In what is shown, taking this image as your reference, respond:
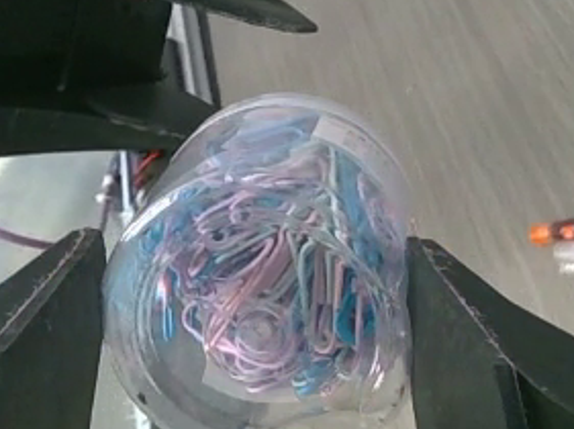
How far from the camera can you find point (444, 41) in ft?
1.597

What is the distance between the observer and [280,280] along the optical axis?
5.31 inches

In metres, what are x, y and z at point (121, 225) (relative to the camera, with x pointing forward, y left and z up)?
(0.749, 0.155, -0.010)

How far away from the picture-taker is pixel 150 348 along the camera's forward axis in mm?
140

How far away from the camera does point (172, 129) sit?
1.016ft

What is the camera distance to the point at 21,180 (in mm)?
1023

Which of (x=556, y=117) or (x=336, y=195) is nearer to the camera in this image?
(x=336, y=195)

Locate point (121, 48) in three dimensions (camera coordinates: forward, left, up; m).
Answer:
(0.307, 0.065, 0.065)

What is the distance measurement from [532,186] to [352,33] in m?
0.207

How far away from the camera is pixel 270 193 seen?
137 mm

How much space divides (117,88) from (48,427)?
0.229 meters

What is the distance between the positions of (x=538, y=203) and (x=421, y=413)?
0.294m

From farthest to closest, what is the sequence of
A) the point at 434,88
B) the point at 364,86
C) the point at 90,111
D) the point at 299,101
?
the point at 364,86 → the point at 434,88 → the point at 90,111 → the point at 299,101

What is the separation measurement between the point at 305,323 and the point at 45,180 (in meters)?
0.866

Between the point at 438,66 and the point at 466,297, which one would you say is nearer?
the point at 466,297

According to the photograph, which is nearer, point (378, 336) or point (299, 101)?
point (378, 336)

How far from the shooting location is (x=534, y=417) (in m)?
0.076

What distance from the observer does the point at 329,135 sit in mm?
157

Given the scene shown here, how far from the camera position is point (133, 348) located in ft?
0.460

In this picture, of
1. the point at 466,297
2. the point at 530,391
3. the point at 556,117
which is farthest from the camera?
the point at 556,117

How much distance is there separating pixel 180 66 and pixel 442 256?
0.650 m

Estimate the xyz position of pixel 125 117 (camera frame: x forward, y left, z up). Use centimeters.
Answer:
(30.4, 6.2, 3.7)

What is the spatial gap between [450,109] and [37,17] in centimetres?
26.4
